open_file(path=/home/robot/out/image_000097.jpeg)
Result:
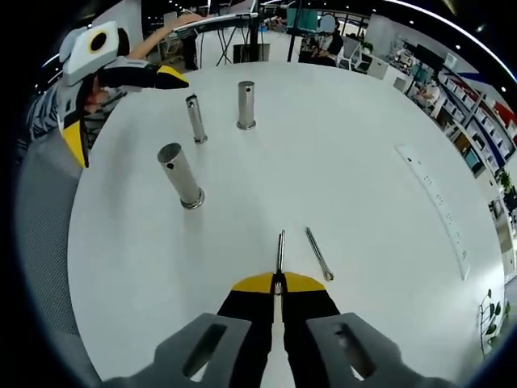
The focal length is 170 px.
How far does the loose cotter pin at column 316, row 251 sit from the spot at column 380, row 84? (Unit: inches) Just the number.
32.5
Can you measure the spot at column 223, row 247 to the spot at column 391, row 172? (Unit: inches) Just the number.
10.1
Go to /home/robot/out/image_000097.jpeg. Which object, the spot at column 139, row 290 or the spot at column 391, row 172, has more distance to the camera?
spot at column 391, row 172
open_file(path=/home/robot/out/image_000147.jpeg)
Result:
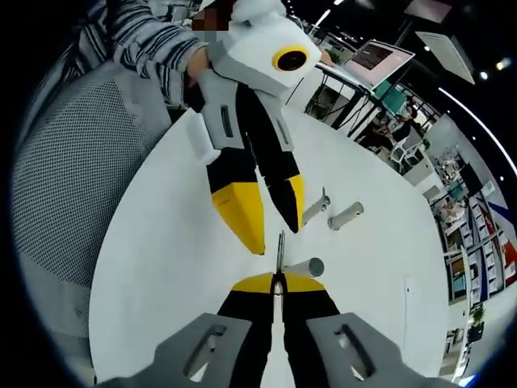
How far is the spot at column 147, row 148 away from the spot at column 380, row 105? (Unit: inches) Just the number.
71.6
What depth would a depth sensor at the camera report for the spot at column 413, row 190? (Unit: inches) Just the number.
24.0
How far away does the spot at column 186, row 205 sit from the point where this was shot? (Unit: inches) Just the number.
7.7
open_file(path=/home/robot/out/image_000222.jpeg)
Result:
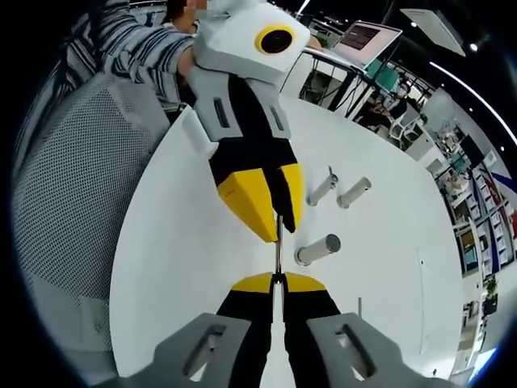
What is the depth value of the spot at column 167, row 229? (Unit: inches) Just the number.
6.7
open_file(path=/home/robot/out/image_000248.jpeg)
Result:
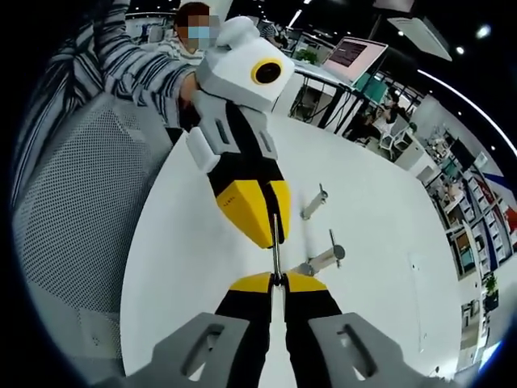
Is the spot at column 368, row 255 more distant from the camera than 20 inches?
No.
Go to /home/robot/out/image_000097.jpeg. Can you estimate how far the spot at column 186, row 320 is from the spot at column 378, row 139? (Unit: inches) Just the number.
14.9
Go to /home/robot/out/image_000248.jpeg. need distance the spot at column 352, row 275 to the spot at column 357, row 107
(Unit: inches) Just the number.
79.1
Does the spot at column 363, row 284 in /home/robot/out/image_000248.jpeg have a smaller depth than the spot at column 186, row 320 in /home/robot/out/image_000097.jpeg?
No.
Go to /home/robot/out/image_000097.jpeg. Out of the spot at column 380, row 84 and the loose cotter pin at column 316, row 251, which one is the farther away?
spot at column 380, row 84
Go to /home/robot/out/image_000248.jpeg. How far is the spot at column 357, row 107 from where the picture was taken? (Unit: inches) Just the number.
63.1
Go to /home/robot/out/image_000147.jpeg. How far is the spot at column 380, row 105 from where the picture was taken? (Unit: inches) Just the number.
48.1
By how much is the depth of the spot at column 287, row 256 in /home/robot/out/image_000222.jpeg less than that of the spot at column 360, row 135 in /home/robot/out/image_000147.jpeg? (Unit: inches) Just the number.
68.3
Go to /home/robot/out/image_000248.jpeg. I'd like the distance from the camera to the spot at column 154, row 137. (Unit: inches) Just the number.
9.4
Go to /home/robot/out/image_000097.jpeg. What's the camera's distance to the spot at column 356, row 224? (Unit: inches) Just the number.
6.5
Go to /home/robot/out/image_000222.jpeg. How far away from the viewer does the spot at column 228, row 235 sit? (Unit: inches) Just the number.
7.6
